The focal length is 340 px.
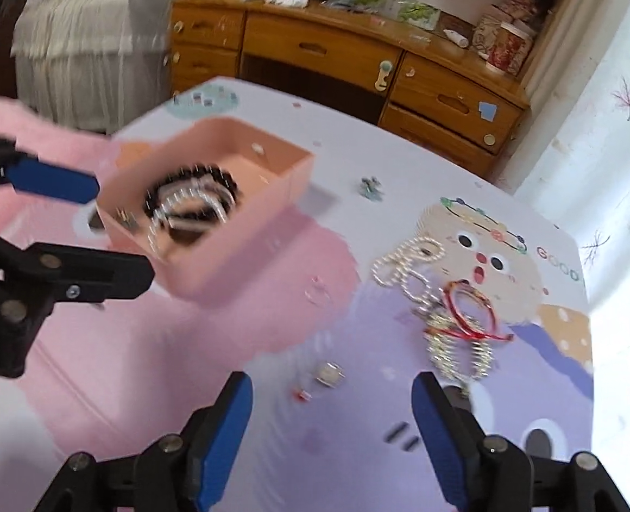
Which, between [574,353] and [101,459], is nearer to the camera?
[101,459]

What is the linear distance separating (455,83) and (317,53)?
38.5 centimetres

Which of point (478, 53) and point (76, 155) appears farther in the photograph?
point (478, 53)

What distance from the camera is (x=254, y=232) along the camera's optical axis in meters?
0.294

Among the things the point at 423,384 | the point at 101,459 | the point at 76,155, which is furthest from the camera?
the point at 76,155

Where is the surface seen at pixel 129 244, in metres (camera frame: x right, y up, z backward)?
(-0.145, 0.012, -0.232)

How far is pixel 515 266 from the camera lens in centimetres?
34.1

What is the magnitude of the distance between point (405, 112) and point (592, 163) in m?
0.547

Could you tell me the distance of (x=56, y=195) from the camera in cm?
13.9

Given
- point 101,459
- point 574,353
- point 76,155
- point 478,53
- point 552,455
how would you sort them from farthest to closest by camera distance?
point 478,53, point 76,155, point 574,353, point 552,455, point 101,459

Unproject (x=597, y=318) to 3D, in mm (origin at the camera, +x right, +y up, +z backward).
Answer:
(360, -69, -305)

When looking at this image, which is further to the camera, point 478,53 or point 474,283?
point 478,53

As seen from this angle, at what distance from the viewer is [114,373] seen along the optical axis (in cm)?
19.7

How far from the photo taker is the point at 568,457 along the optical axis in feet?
0.653

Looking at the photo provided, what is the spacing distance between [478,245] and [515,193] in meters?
0.299

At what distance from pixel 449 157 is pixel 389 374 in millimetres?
793

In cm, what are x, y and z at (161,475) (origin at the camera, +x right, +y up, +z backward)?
(-3.7, -4.9, -5.9)

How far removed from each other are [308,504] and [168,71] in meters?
1.422

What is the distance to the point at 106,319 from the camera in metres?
0.221

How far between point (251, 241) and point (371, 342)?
0.443 feet

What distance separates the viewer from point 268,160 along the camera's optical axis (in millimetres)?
343

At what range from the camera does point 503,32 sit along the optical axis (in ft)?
2.260

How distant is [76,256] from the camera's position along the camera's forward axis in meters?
0.090
